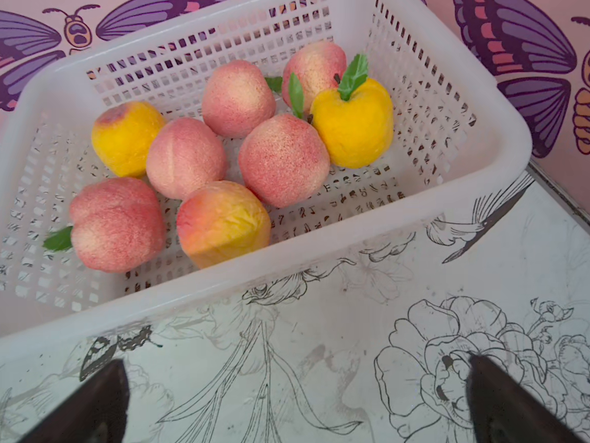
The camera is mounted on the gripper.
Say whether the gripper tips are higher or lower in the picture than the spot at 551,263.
Lower
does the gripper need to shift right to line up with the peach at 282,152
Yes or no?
No
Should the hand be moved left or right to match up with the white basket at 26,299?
left
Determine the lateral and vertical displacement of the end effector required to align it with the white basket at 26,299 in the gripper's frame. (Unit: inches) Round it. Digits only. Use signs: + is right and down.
(-7, 3)
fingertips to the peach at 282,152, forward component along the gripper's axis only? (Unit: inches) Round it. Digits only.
7
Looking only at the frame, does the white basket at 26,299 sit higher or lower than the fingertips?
Higher
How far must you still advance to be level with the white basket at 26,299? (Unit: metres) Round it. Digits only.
0.11
